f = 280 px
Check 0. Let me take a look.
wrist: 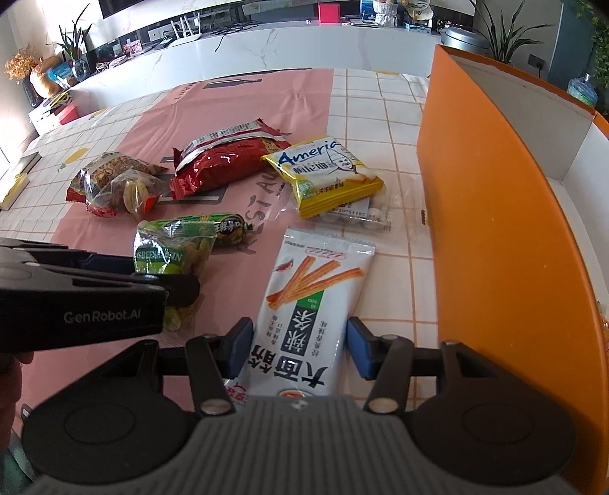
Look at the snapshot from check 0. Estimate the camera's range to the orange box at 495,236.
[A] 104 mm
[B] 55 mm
A
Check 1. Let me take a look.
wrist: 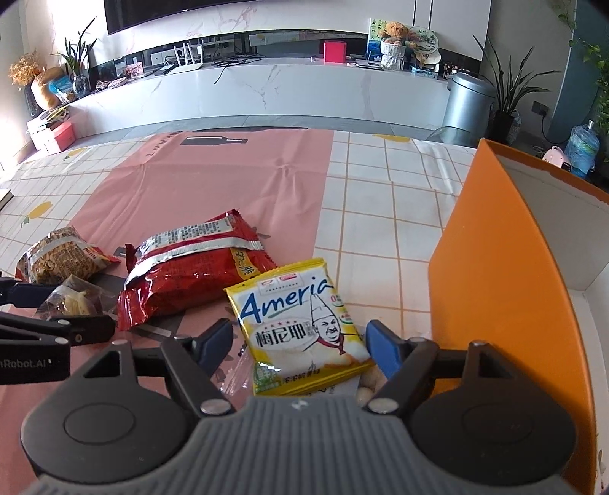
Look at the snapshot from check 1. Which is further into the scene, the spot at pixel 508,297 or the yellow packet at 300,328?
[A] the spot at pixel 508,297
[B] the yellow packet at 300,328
B
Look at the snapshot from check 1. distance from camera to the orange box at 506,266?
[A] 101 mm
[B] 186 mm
A
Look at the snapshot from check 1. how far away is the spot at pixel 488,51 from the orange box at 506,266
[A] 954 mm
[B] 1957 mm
B
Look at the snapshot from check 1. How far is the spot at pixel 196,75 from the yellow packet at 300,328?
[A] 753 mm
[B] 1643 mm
B
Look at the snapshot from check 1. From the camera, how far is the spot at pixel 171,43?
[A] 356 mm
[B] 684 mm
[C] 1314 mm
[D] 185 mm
C
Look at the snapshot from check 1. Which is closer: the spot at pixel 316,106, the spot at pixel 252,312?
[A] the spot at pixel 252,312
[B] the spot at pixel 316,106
A
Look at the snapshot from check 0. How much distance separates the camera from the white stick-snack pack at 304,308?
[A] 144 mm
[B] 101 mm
A
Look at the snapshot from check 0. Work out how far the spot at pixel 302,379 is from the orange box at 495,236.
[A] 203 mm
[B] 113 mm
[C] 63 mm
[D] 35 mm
B
